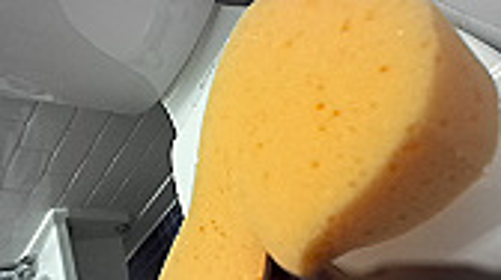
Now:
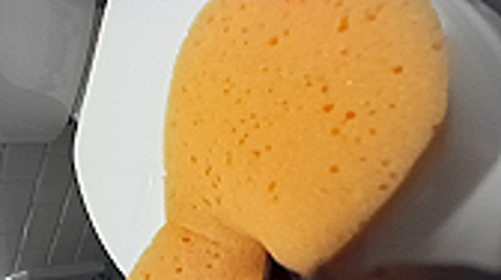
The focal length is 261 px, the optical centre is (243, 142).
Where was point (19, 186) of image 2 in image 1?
[82, 137]
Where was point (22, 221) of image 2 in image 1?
[75, 168]
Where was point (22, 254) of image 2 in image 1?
[67, 194]
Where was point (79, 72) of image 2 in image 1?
[180, 64]
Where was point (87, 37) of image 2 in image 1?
[199, 32]
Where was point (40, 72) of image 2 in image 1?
[148, 59]
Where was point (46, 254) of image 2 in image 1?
[86, 198]
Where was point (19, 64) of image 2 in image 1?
[134, 48]
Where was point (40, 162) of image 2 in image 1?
[105, 120]
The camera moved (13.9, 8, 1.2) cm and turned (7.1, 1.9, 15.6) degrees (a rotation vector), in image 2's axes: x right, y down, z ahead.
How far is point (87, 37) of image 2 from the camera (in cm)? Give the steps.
Match in image 1: (199, 32)
Lens distortion: small
With the camera's turn undone = (199, 32) rotated by (-7.1, -1.9, -15.6) degrees = (169, 84)
Disparity in x = 169 - 87 = 82 px
Pixels from centre = 169 - 243 = -74 px
Depth = (focal length * move right - pixels from centre * move ahead) / disparity = (261 * 13.9 - (-74) * 1.2) / 82 = (3627.9 - (-88.8)) / 82 = 3716.7 / 82 = 45.3 cm
